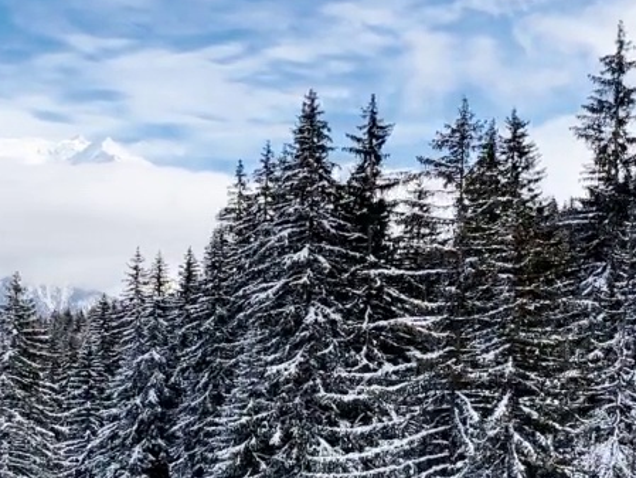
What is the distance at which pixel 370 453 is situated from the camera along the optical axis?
23.4m

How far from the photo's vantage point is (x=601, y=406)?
83.4ft

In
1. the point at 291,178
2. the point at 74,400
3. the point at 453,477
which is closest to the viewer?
the point at 453,477

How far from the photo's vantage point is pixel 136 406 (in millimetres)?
40088

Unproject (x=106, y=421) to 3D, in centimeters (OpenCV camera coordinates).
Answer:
(-1097, 955, 4320)

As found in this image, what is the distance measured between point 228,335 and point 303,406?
1083cm

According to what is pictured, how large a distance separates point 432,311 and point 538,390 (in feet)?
19.4

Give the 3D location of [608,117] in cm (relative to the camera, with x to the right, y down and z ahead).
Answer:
(1098, -447, 3343)

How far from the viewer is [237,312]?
33.8 metres

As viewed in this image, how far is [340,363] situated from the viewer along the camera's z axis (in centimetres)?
2581

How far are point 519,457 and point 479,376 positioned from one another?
232 centimetres

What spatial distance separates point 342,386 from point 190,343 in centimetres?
1630

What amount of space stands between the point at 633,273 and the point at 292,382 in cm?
1247

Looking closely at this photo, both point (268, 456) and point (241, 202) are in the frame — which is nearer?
point (268, 456)

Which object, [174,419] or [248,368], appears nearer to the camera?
[248,368]

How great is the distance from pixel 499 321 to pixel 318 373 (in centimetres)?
572

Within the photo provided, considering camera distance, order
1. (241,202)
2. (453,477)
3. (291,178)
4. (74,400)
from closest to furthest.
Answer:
(453,477) < (291,178) < (241,202) < (74,400)

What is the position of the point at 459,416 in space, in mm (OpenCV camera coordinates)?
(3858, 4894, 23060)

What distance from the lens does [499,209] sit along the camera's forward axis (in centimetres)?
2661

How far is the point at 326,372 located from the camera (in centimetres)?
2555

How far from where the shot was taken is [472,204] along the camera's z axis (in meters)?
27.3

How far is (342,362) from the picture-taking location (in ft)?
85.0

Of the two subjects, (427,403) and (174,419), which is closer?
(427,403)
